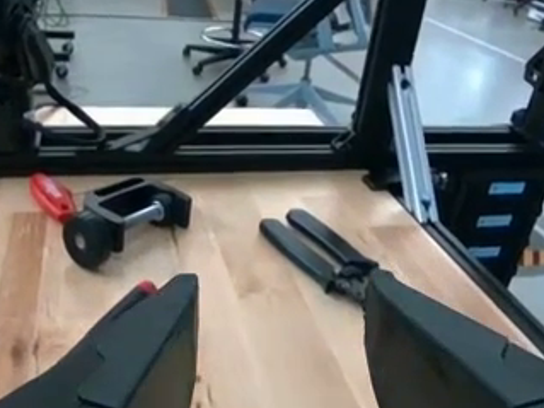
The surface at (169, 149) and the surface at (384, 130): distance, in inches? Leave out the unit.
8.3
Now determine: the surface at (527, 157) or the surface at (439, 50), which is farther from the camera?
surface at (439, 50)
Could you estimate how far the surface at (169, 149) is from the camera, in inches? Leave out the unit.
20.1
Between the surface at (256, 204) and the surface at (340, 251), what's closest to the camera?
surface at (340, 251)
